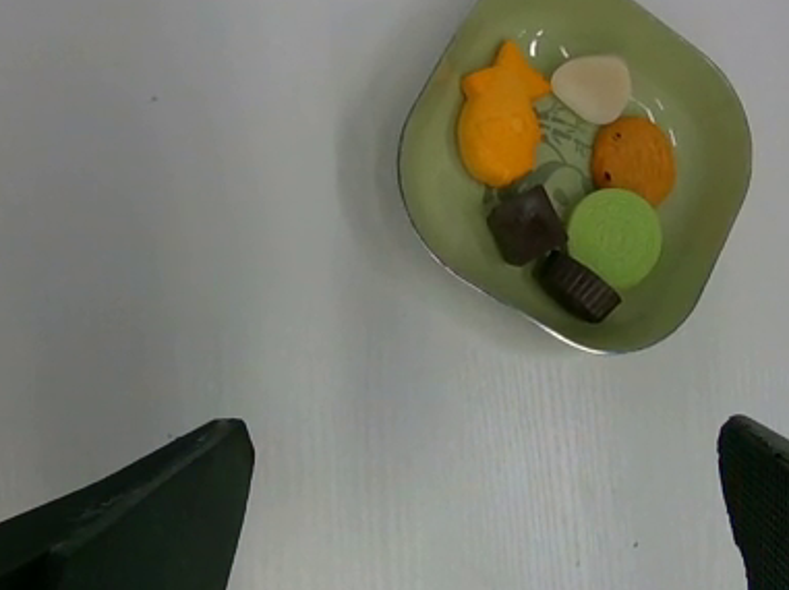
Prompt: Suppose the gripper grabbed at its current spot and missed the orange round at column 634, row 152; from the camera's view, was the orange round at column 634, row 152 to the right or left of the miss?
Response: right

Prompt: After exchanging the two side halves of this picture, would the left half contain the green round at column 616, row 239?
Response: yes

